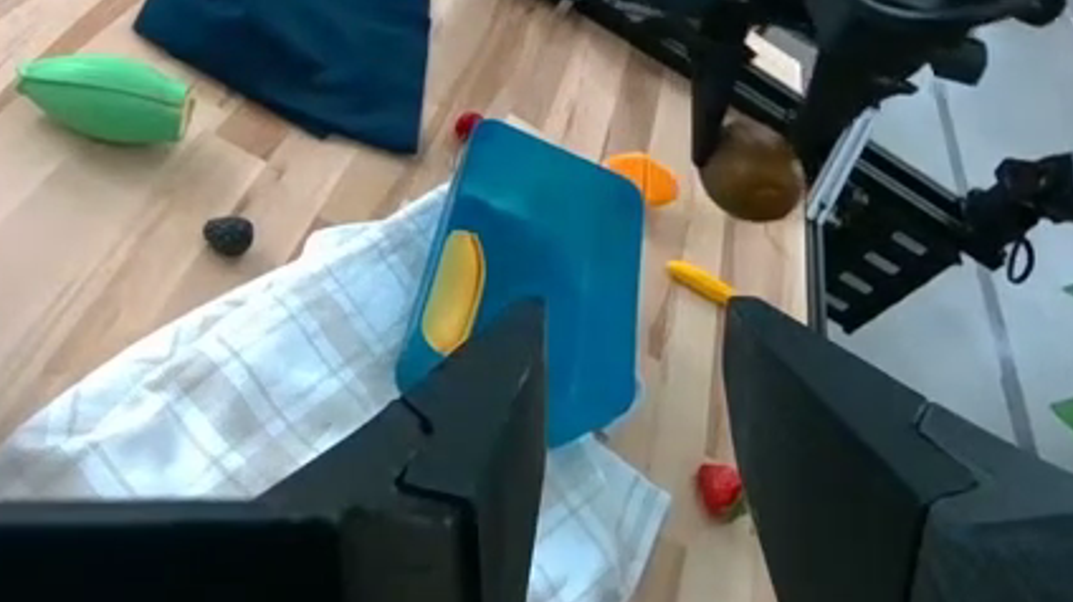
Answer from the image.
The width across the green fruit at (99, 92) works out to 1.8 inches.
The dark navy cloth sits 23.7 inches from the camera.
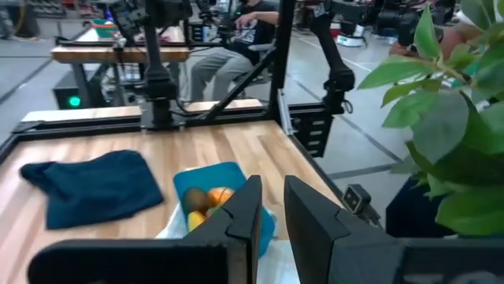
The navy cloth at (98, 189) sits 20.3 inches from the camera.
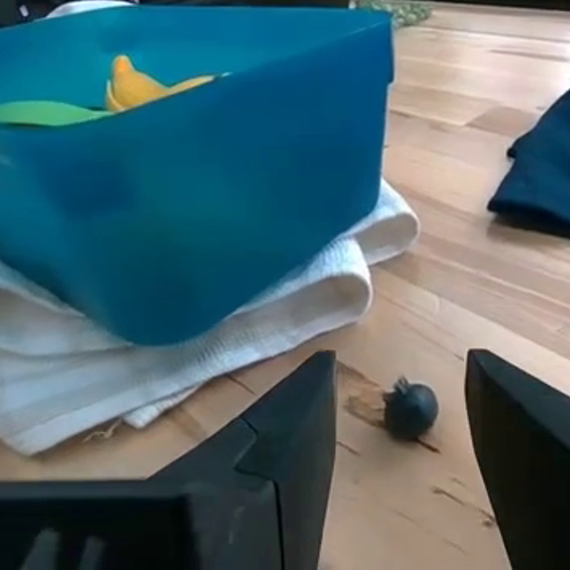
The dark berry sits 5.6 inches from the camera.
